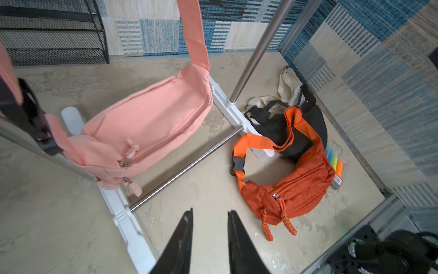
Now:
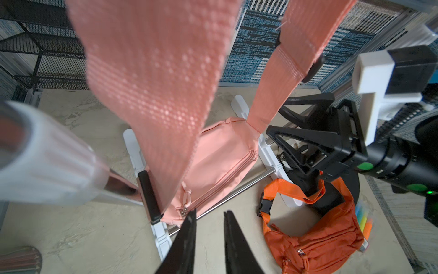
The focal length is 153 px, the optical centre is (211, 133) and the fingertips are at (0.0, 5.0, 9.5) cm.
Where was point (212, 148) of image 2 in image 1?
[164, 104]
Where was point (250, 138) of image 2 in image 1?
[200, 81]
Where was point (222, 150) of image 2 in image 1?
[175, 103]
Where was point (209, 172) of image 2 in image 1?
[161, 127]
